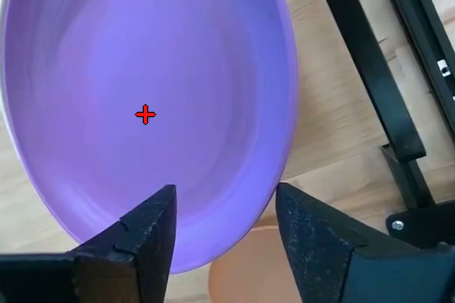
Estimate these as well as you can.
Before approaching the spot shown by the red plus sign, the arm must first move 44 millimetres left and 15 millimetres up.
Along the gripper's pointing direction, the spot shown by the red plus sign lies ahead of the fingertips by 72 millimetres.
